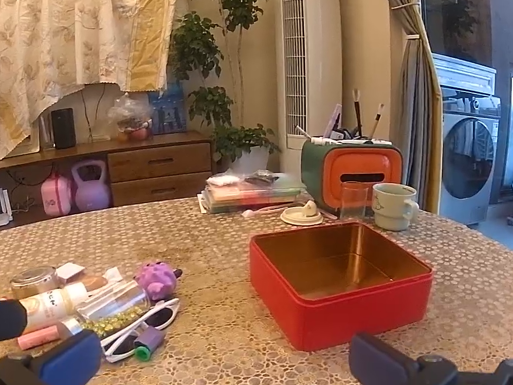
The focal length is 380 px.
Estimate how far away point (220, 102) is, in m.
1.887
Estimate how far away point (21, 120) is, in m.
1.676
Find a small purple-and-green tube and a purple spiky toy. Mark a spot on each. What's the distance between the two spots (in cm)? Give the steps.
Small purple-and-green tube: at (148, 342), depth ≈ 38.4 cm
Purple spiky toy: at (157, 277), depth ≈ 46.7 cm
Gap across the image ≈ 6.2 cm
Depth gap = 46.7 − 38.4 = 8.3 cm
Total distance = √(gap across the image² + depth gap²) = √(6.2² + 8.3²) = 10.4 cm
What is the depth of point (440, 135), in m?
1.441
